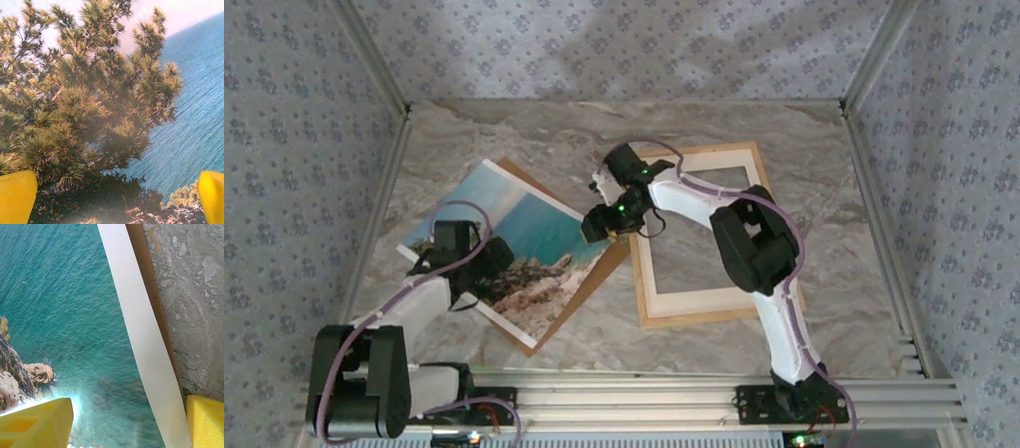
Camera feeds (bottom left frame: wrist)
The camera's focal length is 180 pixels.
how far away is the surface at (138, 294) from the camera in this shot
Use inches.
I'd estimate 3.8 inches.

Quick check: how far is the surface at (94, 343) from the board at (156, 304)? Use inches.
roughly 1.9 inches

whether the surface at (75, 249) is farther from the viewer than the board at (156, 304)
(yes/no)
yes

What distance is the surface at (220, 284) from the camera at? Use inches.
It's 3.0 inches away.

